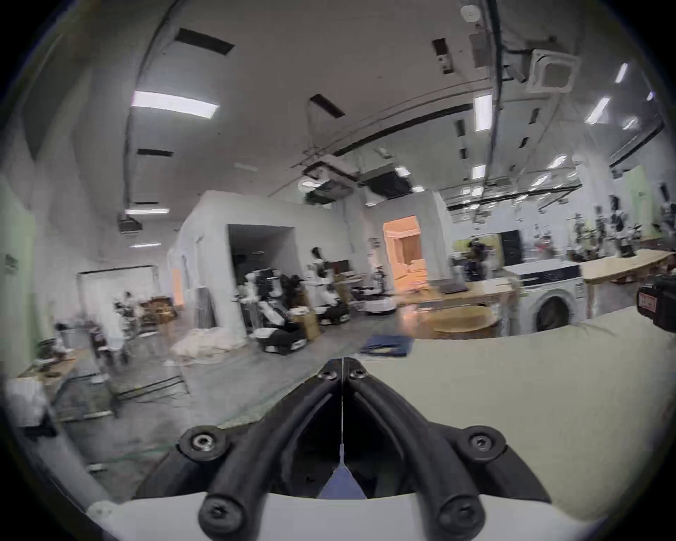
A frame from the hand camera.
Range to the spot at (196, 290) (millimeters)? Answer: 3343
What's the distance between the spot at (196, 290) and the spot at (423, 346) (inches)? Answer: 159.0
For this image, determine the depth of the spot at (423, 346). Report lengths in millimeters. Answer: 1012
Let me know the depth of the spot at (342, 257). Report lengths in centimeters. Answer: 635.5
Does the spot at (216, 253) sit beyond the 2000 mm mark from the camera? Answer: yes
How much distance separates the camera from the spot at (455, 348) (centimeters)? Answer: 88.9
